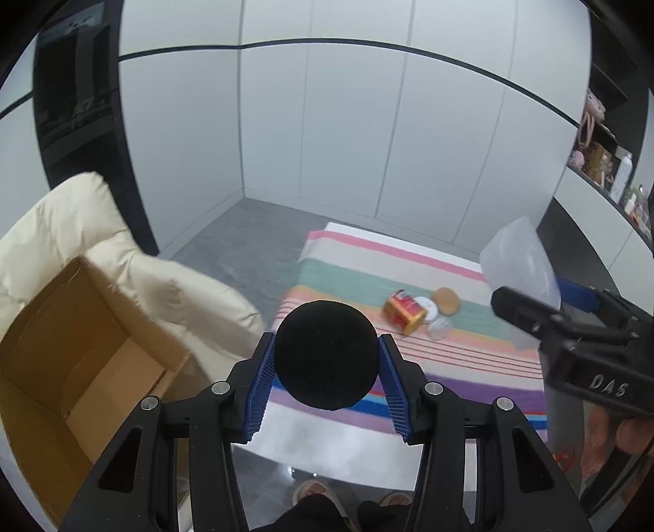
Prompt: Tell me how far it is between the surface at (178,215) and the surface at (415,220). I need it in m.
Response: 1.278 m

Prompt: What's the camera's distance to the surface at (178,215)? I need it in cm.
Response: 111.4 cm

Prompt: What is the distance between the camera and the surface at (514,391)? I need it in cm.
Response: 33.6 cm

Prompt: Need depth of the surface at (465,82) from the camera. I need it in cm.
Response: 72.3 cm

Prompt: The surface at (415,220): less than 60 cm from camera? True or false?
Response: false

